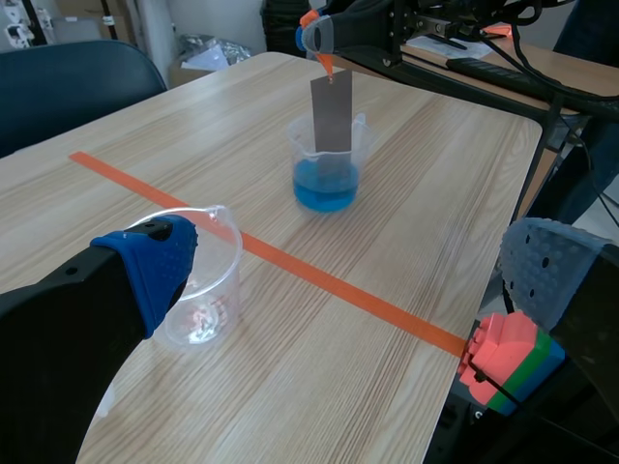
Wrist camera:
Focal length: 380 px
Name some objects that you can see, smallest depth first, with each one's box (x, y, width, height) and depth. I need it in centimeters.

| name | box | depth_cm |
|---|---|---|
| orange tape strip | [70, 152, 396, 206] | 33.5 |
| clear plastic beaker | [287, 113, 88, 99] | 40.4 |
| dark blue chair | [0, 41, 166, 117] | 60.8 |
| black keyboard | [446, 58, 173, 65] | 71.2 |
| cardboard box | [168, 57, 45, 31] | 216.1 |

